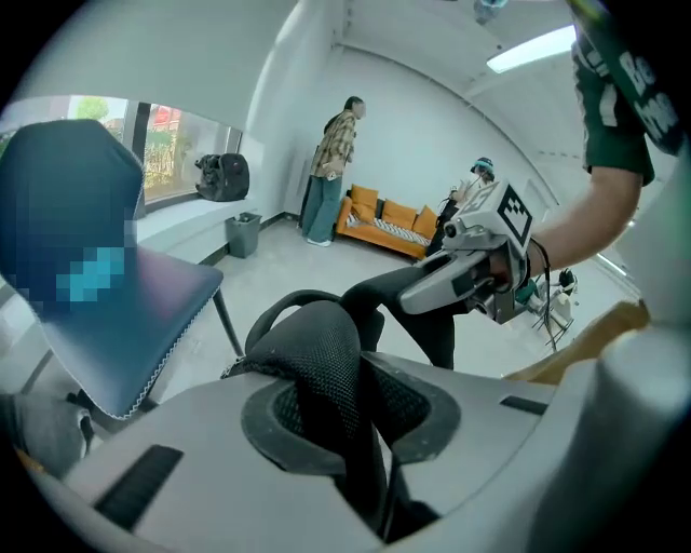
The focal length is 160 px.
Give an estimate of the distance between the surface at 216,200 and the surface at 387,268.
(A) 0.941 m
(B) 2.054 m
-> (B)
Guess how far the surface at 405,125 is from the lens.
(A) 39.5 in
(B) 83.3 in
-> (B)
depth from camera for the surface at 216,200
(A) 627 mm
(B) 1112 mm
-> (B)
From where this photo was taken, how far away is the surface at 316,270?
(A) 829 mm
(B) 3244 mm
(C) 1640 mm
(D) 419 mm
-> (C)
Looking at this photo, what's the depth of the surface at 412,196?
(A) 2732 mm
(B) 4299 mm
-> (A)
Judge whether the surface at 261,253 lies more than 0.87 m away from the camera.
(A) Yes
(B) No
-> (A)
